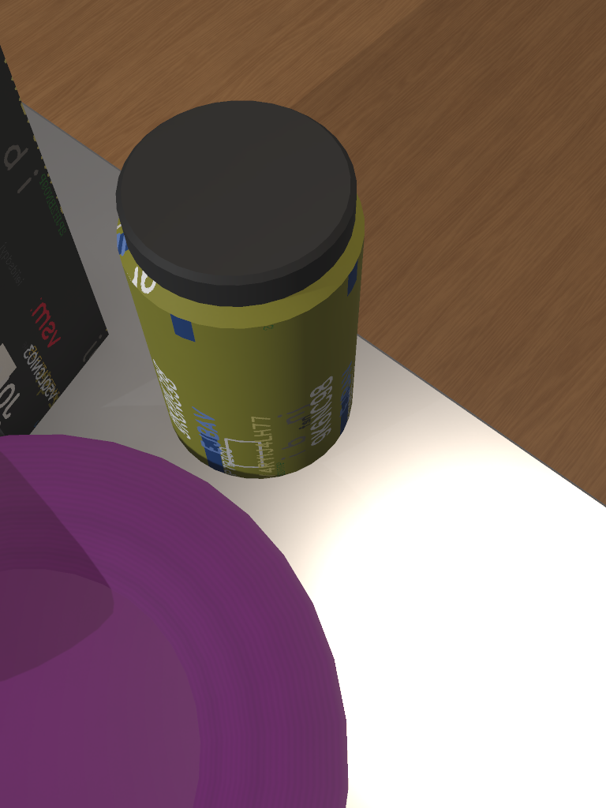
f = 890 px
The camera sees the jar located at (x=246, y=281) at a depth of 26.2 centimetres.
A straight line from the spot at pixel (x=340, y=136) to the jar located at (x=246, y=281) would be 122.9 centimetres long.
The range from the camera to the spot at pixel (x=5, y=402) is 36.6 centimetres.
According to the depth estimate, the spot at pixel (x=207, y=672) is 34.0 centimetres from the camera.
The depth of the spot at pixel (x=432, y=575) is 36.3 centimetres.
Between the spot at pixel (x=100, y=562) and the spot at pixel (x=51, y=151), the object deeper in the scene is the spot at pixel (x=51, y=151).
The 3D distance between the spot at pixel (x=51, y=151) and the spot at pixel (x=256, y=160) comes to 23.5 centimetres.
